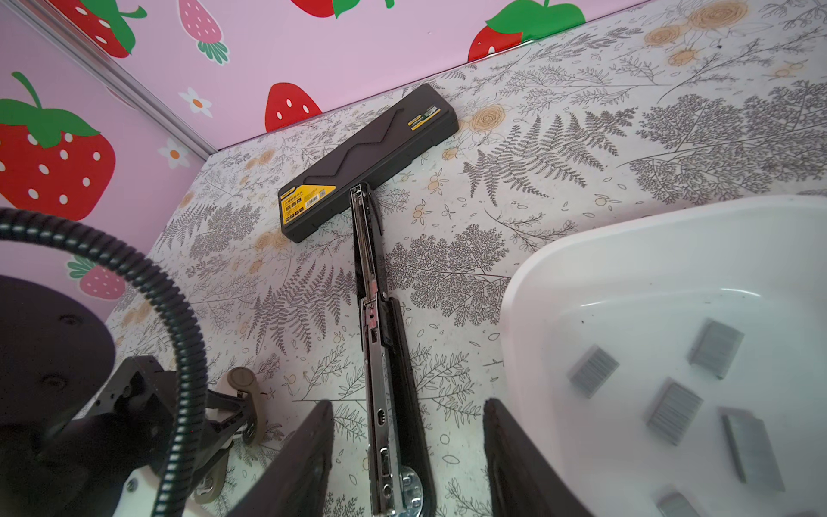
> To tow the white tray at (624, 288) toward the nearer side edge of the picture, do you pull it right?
yes
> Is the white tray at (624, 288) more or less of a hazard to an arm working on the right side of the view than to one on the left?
more
